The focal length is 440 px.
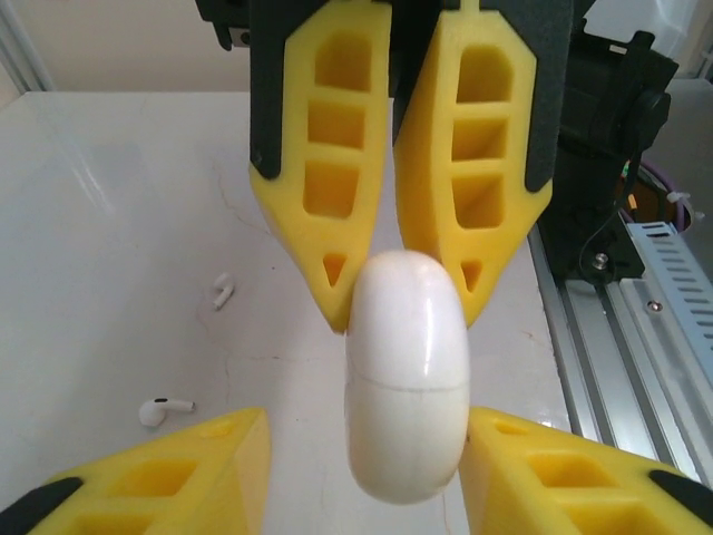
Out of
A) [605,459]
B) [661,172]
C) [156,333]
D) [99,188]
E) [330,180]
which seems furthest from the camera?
[99,188]

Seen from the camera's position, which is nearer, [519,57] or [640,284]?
[519,57]

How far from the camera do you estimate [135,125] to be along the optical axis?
1.907 ft

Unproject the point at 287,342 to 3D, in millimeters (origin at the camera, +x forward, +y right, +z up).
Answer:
(319, -51, -57)

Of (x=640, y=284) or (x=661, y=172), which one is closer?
(x=640, y=284)

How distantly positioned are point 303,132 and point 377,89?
1.6 cm

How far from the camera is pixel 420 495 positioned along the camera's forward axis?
0.07m

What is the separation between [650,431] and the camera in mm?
262

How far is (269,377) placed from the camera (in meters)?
0.30

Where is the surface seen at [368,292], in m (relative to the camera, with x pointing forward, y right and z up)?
(0.079, 0.002, -0.005)

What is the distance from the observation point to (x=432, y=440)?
68mm

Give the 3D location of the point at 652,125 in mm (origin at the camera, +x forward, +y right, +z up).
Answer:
(304, 206, 98)

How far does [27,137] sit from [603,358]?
0.70 m

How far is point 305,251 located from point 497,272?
39 mm

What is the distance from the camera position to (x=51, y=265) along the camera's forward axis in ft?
1.28

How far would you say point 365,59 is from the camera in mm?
82

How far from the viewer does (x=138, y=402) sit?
290 mm

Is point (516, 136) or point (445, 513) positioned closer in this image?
point (516, 136)

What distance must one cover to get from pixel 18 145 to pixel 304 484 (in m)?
0.58

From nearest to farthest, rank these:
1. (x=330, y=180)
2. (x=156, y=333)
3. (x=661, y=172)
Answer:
(x=330, y=180), (x=156, y=333), (x=661, y=172)

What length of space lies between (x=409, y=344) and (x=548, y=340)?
275 mm

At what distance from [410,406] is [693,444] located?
27.9 cm

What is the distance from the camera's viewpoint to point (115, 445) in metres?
0.27
